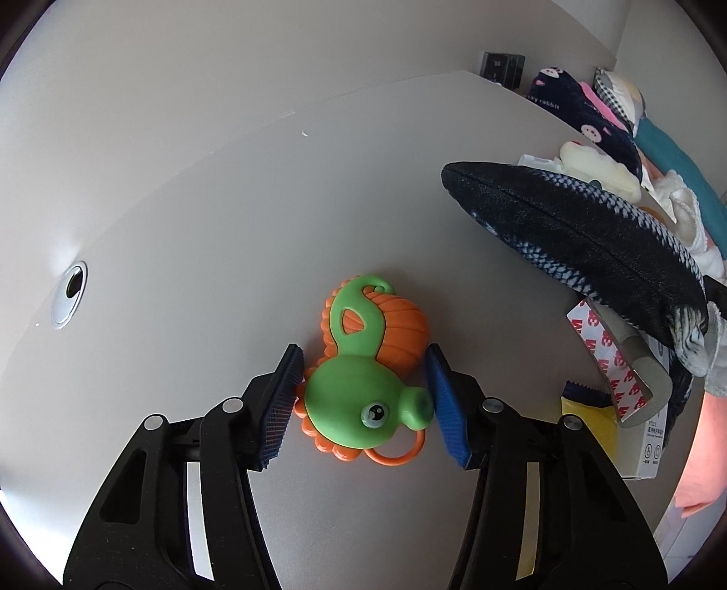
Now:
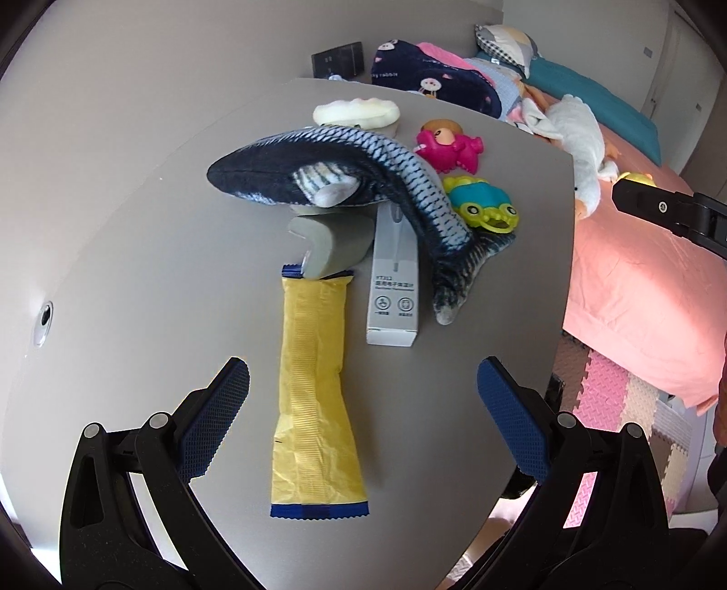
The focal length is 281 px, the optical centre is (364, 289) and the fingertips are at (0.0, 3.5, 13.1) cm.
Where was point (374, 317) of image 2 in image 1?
[642, 465]
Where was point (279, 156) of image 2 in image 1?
[660, 264]
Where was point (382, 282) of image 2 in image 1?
[652, 429]
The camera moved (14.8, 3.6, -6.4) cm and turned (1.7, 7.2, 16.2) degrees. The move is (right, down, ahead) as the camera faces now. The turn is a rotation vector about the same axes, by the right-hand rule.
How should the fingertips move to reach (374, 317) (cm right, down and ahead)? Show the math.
In image 1: (642, 465)
Lens distortion: too large to triangulate
Depth ≈ 14.4 cm
Right of the camera = (x − centre x) × depth / focal length = (374 − 364) × 14.4 / 281 = 0.5 cm
Down from the camera = (y − centre y) × depth / focal length = (317 − 289) × 14.4 / 281 = 1.4 cm
Offset = (right, down, depth) − fingertips = (0.5, 1.4, 14.4) − (0.0, 3.5, 13.1) = (0.5, -2.1, 1.3) cm
Would closing now pinch that exact spot? no
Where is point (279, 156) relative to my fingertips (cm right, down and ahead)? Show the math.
In image 1: (660, 264)
Lens distortion: too large to triangulate
Depth ≈ 14.3 cm
Right of the camera ≈ -4.9 cm
Down from the camera ≈ -7.6 cm
Offset = (right, down, depth) − fingertips = (-4.9, -7.6, 14.3) − (0.0, 3.5, 13.1) = (-4.9, -11.1, 1.2) cm
Would closing now pinch that exact spot? no
